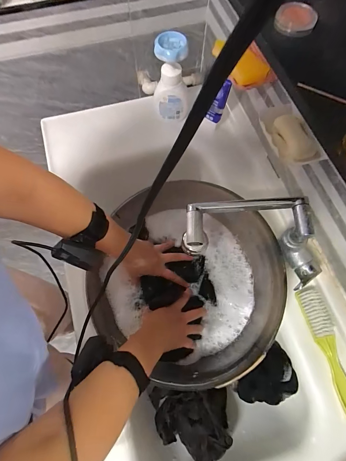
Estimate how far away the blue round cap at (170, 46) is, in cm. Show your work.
Opposite edges: (153, 47), (188, 46)
Actual span ≈ 7.2 cm
Span in pixels = √((188 − 153)² + (47 − 46)²) = 35 px
Focal length ≈ 260 px
Depth = focal length × actual span / span in pixels = 260 × 7.2 / 35 = 53.5 cm
